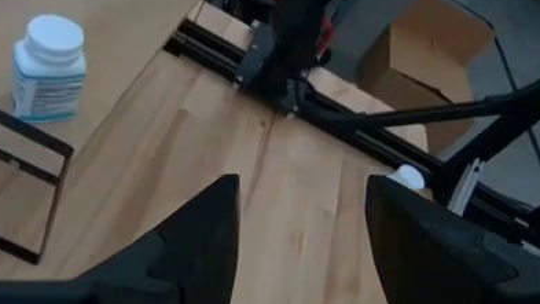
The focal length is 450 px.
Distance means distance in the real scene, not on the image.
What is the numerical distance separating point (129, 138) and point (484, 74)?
3531 millimetres

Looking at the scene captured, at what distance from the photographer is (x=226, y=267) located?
0.089 m

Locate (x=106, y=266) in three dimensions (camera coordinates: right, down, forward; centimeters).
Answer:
(-2.3, 1.6, 6.4)

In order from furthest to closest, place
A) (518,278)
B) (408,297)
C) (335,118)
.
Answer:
(335,118)
(408,297)
(518,278)

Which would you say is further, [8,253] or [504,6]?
[504,6]

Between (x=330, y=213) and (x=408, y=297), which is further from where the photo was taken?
(x=330, y=213)

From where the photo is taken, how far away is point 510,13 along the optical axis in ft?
16.000

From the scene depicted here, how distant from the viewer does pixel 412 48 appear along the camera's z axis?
2.541m

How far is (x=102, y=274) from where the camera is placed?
6.2 cm

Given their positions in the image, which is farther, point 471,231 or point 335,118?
point 335,118

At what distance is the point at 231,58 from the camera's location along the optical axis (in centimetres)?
78.0

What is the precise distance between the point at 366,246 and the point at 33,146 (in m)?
0.484

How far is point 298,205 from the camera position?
25.91 inches

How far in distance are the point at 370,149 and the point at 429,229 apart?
2.452 feet

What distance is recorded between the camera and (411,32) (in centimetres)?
268.0

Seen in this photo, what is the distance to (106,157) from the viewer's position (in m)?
0.552

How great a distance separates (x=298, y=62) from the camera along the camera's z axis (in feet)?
2.333

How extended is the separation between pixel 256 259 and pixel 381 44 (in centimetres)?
228.6

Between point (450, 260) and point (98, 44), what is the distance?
45.0 cm

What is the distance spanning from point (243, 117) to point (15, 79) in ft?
1.357

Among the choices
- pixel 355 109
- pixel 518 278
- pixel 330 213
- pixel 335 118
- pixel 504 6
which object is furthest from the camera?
pixel 504 6

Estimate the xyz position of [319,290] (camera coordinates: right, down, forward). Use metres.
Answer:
(0.063, 0.177, 0.585)

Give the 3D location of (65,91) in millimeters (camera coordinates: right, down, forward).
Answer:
(-162, -48, 348)
